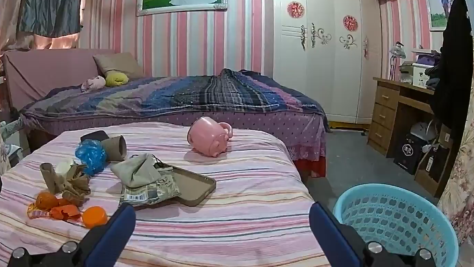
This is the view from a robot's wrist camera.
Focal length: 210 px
The pink piggy toy sits, compared with the blue plastic basket at pixel [392, 216], to the left in the photo.
Moving the brown cardboard tube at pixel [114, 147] over to the blue plastic basket at pixel [392, 216] requires a horizontal shift in the frame to the right.
The way the blue plastic basket at pixel [392, 216] must go, vertically in the frame, to land at the brown cardboard tube is up.
